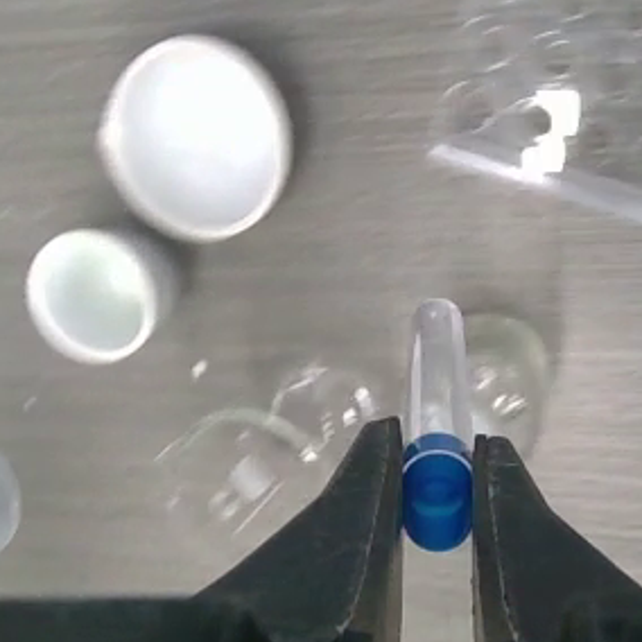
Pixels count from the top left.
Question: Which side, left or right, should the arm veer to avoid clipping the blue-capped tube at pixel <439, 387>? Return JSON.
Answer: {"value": "left"}

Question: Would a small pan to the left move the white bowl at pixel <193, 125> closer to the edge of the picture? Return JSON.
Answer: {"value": "no"}

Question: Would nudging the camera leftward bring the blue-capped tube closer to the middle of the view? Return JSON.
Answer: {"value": "no"}

